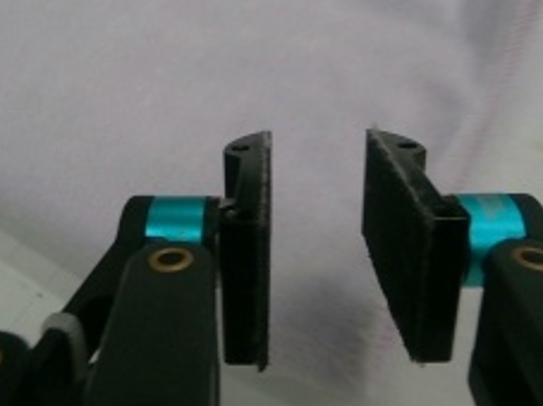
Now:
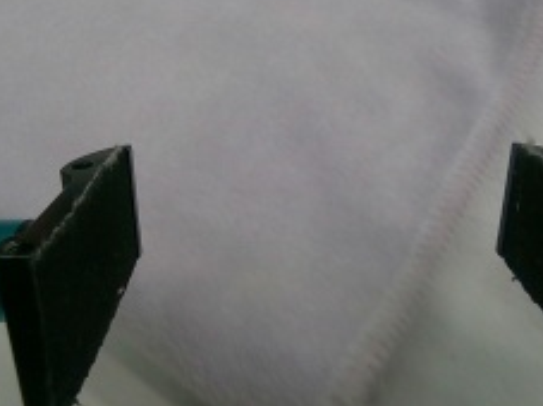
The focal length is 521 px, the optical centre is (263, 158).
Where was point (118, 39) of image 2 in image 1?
[147, 67]
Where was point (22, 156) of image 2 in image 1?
[77, 174]
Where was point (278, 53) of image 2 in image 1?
[290, 74]
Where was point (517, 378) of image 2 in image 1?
hidden
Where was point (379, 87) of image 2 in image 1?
[379, 100]
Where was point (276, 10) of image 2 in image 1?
[284, 36]
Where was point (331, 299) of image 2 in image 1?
[353, 279]
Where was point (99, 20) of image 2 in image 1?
[128, 50]
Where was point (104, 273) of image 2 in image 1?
on the gripper
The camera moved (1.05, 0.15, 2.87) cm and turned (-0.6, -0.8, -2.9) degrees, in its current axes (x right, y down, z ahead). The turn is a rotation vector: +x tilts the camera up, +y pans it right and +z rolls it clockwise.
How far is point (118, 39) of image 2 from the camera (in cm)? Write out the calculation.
Match in image 1: (147, 67)
Lens distortion: small
Corrected for the turn = (147, 67) rotated by (0.6, 0.8, 2.9) degrees = (159, 56)
Parallax in x = 159 - 118 = 41 px
Pixels from centre = 159 - 263 = -104 px
Depth = (focal length * move right - pixels from centre * move ahead) / parallax = (521 * 1.05 - (-104) * 2.87) / 41 = (547.05 - (-298.48)) / 41 = 845.53 / 41 = 20.6 cm
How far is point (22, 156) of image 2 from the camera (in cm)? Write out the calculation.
Match in image 1: (77, 174)
Lens distortion: small
Corrected for the turn = (77, 174) rotated by (0.6, 0.8, 2.9) degrees = (85, 159)
Parallax in x = 85 - 22 = 63 px
Pixels from centre = 85 - 263 = -178 px
Depth = (focal length * move right - pixels from centre * move ahead) / parallax = (521 * 1.05 - (-178) * 2.87) / 63 = (547.05 - (-510.86)) / 63 = 1057.91 / 63 = 16.8 cm
